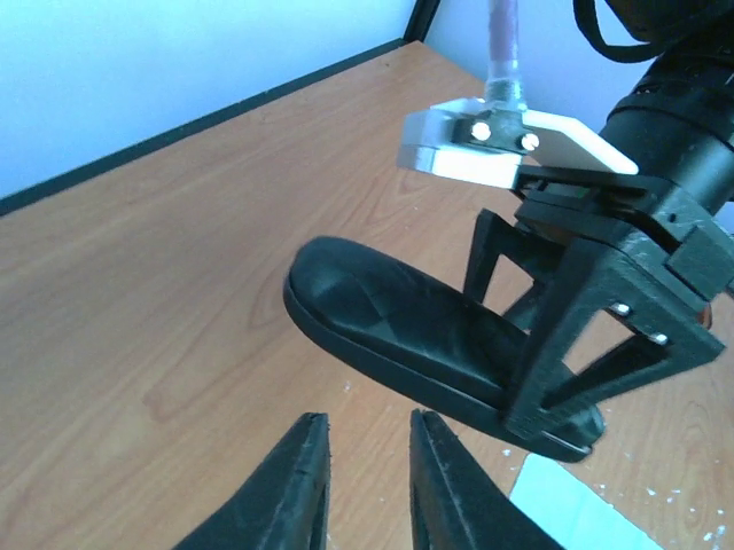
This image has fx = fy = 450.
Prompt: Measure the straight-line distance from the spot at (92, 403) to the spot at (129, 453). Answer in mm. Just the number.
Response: 41

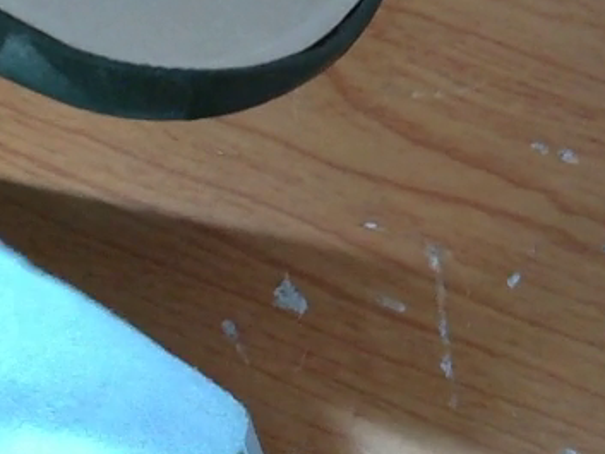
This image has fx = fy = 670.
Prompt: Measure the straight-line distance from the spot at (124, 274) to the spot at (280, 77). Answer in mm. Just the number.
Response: 63

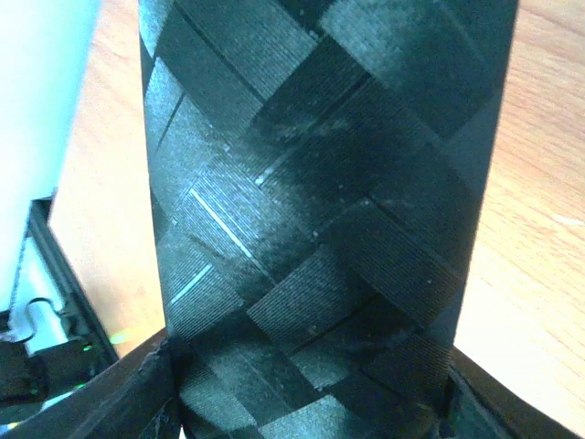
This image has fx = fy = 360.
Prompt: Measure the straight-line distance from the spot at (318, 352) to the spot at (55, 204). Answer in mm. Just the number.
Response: 624

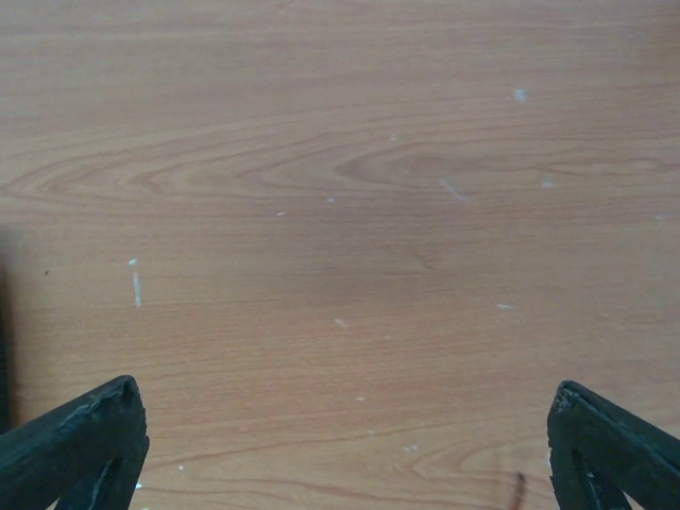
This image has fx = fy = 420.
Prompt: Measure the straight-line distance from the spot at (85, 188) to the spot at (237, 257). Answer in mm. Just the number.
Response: 125

